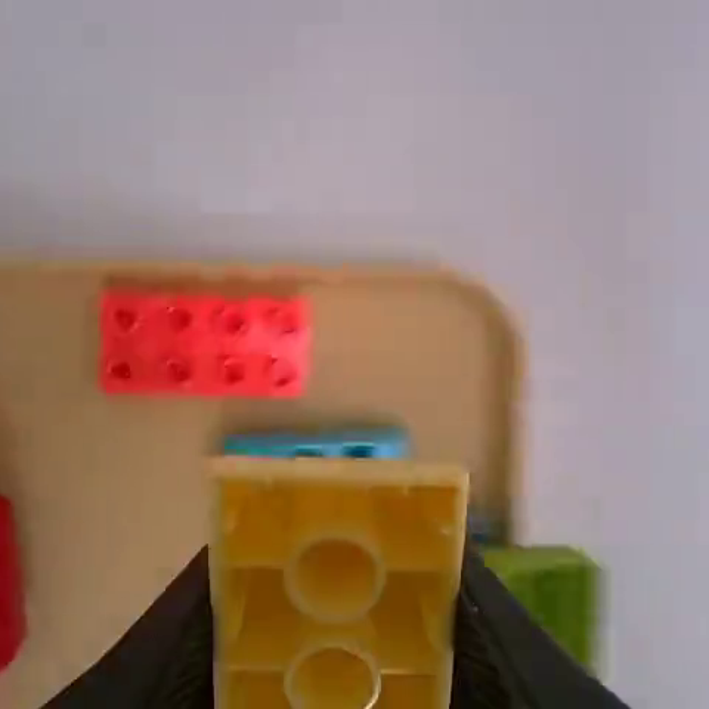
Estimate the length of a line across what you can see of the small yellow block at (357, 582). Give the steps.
True size: about 3.3 cm
Edge pixels: (211, 582), (458, 582)
Size in pixels = 458 - 211 = 247 px
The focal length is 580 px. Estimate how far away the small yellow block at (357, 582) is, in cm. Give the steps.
Distance from the camera = focal length * true size / size in pixels = 580 * 3.3 / 247 = 7.7 cm
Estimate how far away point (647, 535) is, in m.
0.233
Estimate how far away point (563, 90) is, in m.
0.204
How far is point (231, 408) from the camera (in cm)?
19.1
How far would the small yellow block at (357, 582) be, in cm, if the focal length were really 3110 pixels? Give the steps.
Distance from the camera = focal length * true size / size in pixels = 3110 * 3.3 / 247 = 41.6 cm
